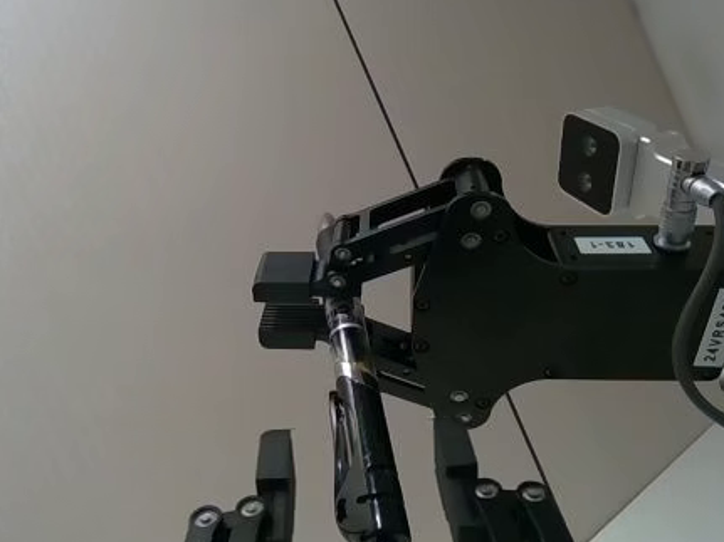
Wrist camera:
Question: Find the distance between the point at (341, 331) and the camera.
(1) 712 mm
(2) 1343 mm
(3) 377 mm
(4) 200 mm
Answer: (4)

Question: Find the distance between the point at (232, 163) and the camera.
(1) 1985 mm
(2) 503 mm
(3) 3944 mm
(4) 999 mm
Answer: (2)

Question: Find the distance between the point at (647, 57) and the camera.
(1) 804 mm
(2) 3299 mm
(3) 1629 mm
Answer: (1)

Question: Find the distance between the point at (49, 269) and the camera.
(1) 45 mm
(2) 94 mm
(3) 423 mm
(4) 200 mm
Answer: (3)

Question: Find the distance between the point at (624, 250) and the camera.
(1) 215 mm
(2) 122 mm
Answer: (1)

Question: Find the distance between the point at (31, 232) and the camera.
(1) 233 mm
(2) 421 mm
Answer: (2)

